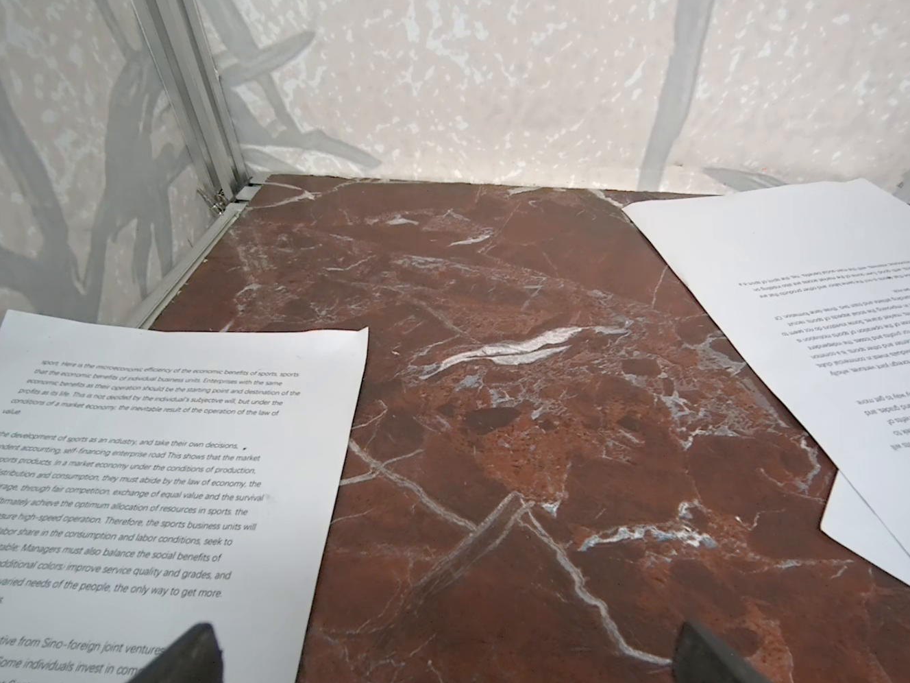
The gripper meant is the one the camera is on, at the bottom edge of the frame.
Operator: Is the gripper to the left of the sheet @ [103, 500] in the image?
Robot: no
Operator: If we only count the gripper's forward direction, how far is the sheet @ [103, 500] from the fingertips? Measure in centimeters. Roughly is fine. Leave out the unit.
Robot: 10
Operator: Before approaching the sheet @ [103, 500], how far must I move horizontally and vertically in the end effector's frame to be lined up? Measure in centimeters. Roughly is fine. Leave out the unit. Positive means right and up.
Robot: -15, -5
